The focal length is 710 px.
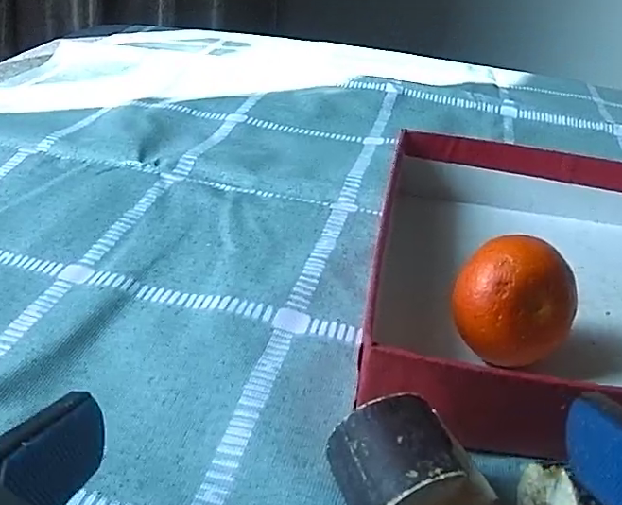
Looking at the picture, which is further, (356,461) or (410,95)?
(410,95)

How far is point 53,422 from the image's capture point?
115 millimetres

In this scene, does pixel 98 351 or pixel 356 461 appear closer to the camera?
pixel 356 461

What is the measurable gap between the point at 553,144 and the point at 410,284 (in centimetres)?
23.7

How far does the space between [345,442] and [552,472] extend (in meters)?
0.053

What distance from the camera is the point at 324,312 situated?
10.48 inches

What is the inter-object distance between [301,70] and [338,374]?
1.272 feet

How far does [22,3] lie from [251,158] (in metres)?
0.611

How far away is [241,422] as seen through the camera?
0.687ft

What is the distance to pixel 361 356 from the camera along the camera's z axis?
0.195 m

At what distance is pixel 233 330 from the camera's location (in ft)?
0.818

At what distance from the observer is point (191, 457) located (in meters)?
0.196

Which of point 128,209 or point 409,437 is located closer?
point 409,437

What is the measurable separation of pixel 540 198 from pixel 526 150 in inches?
1.00

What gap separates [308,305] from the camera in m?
0.269

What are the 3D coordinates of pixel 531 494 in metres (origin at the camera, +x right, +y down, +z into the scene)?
(0.056, 0.062, 0.166)

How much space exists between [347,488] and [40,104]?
38.2cm

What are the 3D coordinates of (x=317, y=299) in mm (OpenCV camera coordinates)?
(2, 18, 275)

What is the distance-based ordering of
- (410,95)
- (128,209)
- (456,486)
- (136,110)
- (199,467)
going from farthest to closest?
(410,95) → (136,110) → (128,209) → (199,467) → (456,486)

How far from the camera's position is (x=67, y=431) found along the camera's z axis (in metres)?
0.118

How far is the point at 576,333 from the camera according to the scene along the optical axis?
0.855 feet

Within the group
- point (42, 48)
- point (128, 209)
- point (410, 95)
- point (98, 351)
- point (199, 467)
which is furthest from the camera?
point (42, 48)

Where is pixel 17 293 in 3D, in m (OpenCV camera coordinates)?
(-0.114, 0.016, 0.257)
